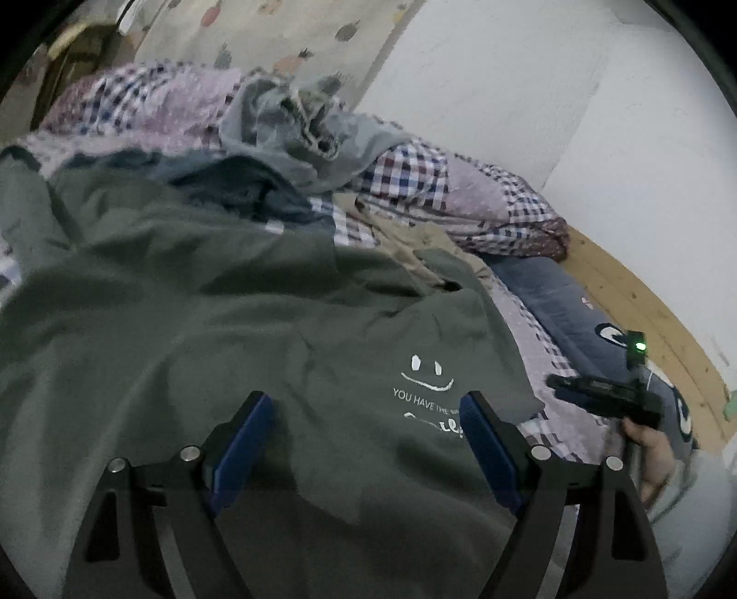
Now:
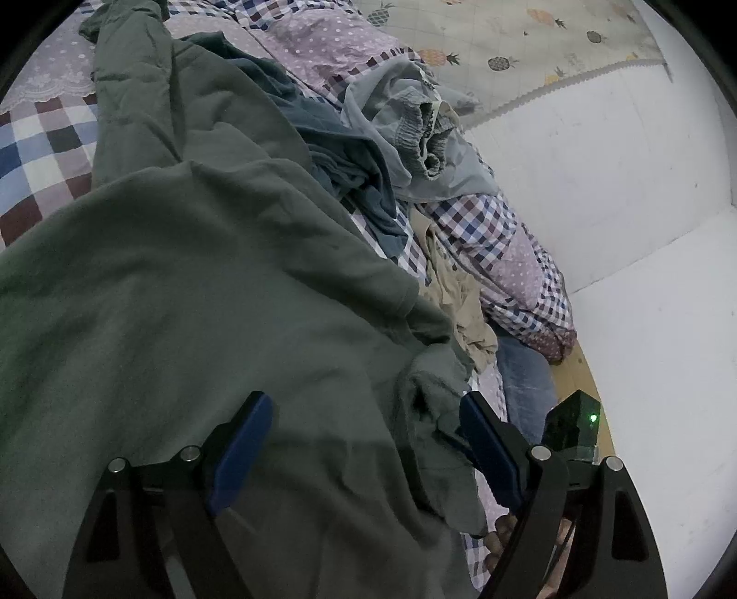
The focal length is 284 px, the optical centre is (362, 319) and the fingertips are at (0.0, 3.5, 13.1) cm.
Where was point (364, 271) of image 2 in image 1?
[259, 249]
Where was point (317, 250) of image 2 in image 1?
[211, 255]
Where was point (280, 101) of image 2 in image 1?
[145, 171]
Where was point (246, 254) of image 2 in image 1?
[154, 292]
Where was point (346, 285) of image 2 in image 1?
[254, 272]
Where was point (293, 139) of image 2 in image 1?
[163, 191]
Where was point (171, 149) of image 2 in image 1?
[66, 247]
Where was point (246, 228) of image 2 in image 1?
[144, 271]
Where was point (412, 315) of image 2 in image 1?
[345, 267]
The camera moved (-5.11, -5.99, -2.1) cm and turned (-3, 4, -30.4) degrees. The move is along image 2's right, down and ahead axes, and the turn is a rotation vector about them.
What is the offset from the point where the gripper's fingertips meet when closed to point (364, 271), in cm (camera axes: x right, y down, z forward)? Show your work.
In image 1: (259, 249)
Lens distortion: too large to triangulate
Estimated depth ~ 21.5 cm
Right of the camera = (x - centre x) * depth / focal length = (364 - 362) * 21.5 / 284 = 0.2 cm
Down from the camera = (y - centre y) * depth / focal length = (271 - 319) * 21.5 / 284 = -3.6 cm
From the fingertips = (right, down, depth) - fingertips = (0.2, -3.6, 21.5) - (0.0, 3.5, 13.1) = (0.2, -7.1, 8.4) cm
Between the fingers? no
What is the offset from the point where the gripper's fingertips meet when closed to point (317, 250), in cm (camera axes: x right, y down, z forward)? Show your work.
In image 1: (211, 255)
Lens distortion: too large to triangulate
Estimated depth ~ 19.2 cm
Right of the camera = (x - centre x) * depth / focal length = (317 - 362) * 19.2 / 284 = -3.0 cm
Down from the camera = (y - centre y) * depth / focal length = (250 - 319) * 19.2 / 284 = -4.7 cm
From the fingertips = (right, down, depth) - fingertips = (-3.0, -4.7, 19.2) - (0.0, 3.5, 13.1) = (-3.0, -8.2, 6.1) cm
Between the fingers? no
